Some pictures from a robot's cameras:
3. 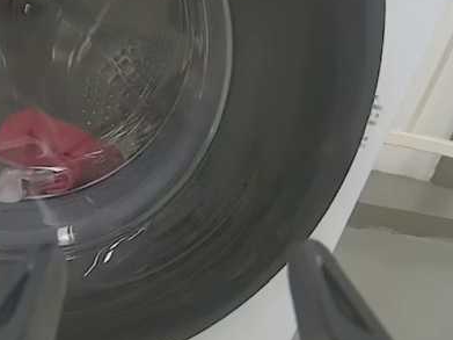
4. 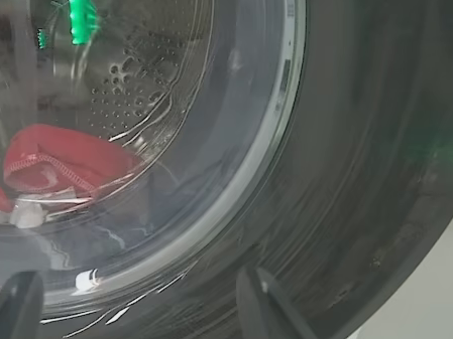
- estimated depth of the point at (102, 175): 38.1 cm.
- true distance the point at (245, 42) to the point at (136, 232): 14.6 cm.
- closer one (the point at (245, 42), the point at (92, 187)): The point at (245, 42).
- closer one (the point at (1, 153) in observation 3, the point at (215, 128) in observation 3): The point at (215, 128) in observation 3.
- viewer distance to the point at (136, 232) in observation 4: 34.7 cm.
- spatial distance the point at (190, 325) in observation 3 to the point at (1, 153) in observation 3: 22.3 cm.
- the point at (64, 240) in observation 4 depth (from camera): 35.4 cm.
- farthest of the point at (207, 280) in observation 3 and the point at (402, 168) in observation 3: The point at (402, 168) in observation 3.
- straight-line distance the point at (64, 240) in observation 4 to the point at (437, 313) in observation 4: 87.2 cm.
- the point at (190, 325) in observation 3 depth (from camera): 43.8 cm.
